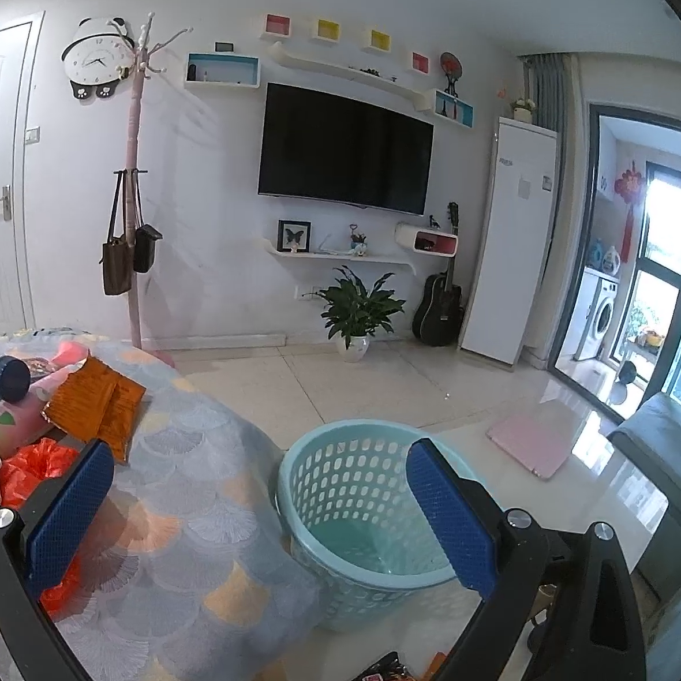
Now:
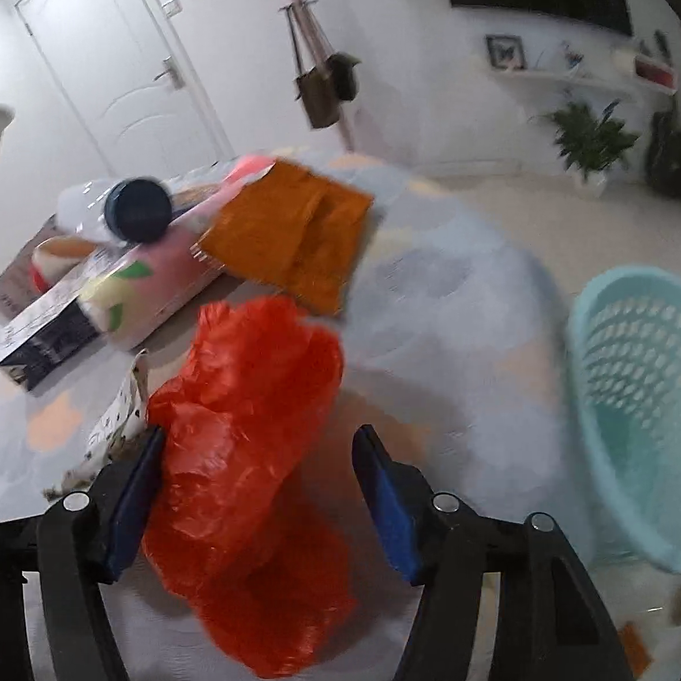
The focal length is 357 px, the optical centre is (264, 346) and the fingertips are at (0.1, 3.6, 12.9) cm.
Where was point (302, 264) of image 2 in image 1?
[103, 431]
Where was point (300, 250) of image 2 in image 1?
[102, 422]
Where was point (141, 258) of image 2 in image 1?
[7, 411]
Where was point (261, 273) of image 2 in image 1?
[80, 435]
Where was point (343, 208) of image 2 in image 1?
[126, 395]
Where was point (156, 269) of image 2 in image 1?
[17, 421]
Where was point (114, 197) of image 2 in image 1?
[0, 369]
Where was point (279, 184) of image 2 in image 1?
[90, 375]
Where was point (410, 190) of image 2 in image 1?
[172, 385]
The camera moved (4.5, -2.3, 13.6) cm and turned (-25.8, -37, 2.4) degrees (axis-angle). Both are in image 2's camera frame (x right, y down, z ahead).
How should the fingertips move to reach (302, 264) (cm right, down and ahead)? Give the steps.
Match in image 1: (103, 431)
Lens distortion: too large to triangulate
Estimated depth ~ 19.1 cm
Right of the camera = (x - centre x) * depth / focal length = (302 - 264) * 19.1 / 357 = 2.0 cm
Down from the camera = (y - centre y) * depth / focal length = (264 - 346) * 19.1 / 357 = -4.4 cm
Offset = (right, down, depth) - fingertips = (2.0, -4.4, 19.1) - (0.1, 3.6, 12.9) = (1.9, -8.0, 6.2) cm
Is that point where the fingertips would close? no
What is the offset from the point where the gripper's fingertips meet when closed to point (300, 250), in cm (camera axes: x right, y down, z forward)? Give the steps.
Match in image 1: (102, 422)
Lens distortion: too large to triangulate
Estimated depth ~ 19.5 cm
Right of the camera ~ 2.1 cm
Down from the camera ~ -5.4 cm
Offset = (right, down, depth) - fingertips = (2.1, -5.4, 19.5) - (0.1, 3.6, 12.9) = (2.0, -9.0, 6.6) cm
Is that point where the fingertips would close? no
